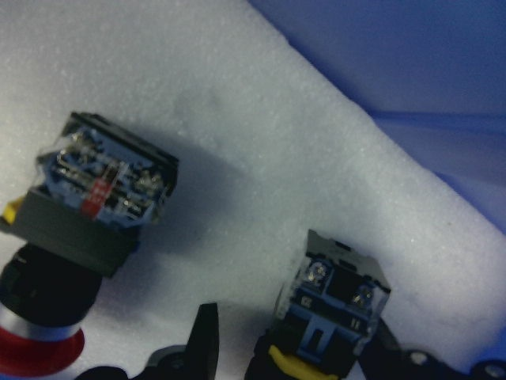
(1) If the yellow button @ (329, 317) is struck on the side facing toward the red button @ (39, 353), which way does it get knocked from the camera's view, left or right?
Solution: Right.
(2) Suppose the image is mirrored so that its top and bottom trade places. Is the red button @ (39, 353) then on the left or right side?
Solution: Left.
(3) Which side of the frame, left or right, is free of the yellow button @ (329, 317)?
Solution: Left.
